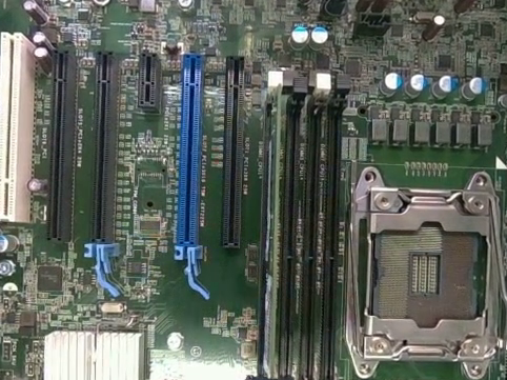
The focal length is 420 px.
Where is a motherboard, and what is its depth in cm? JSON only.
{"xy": [317, 183], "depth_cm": 20.4}
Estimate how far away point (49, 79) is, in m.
0.202
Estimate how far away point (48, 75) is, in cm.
20.2
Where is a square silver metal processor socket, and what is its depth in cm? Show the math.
Location: (426, 257)
Opposite edges: (429, 360), (430, 189)
Apparent size = √((430 - 429)² + (360 - 189)²) = 171 px
Physical size ≈ 8.4 cm
Depth = focal length · physical size / apparent size = 420 · 8.4 / 171 = 20.6 cm
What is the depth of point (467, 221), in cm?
20.0
